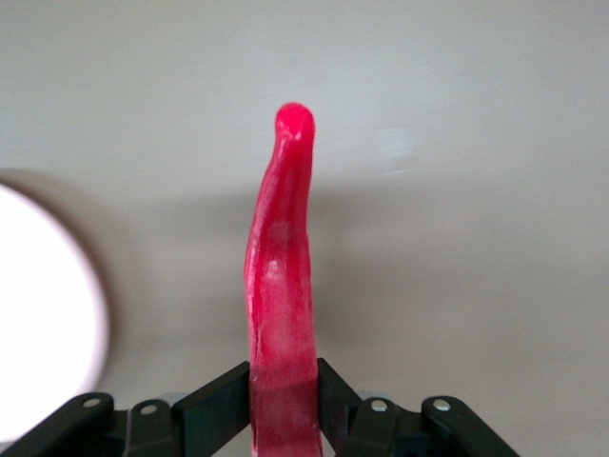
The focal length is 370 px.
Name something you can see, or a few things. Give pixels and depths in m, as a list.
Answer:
- chili [281,267]: 0.123 m

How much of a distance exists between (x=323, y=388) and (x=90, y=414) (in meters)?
0.07

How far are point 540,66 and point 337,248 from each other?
170mm

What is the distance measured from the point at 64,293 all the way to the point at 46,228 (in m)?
0.05

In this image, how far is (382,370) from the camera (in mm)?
278

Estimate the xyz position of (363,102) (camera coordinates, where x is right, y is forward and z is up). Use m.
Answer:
(0.035, 0.234, 0.083)

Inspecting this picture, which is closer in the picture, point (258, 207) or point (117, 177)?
point (258, 207)

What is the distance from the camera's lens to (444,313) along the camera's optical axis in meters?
0.27

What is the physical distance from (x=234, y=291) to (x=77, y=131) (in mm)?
153

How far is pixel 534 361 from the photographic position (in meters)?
0.27

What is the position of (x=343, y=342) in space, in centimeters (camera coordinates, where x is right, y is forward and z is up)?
(2.7, 27.4, -8.2)

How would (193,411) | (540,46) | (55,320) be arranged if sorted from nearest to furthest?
(193,411)
(540,46)
(55,320)

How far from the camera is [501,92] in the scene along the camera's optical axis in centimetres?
22.9

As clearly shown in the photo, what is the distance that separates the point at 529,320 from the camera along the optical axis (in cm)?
26.3

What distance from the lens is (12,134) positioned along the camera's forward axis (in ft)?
0.82

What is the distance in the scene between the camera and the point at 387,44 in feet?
0.74

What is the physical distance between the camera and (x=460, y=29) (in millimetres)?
222
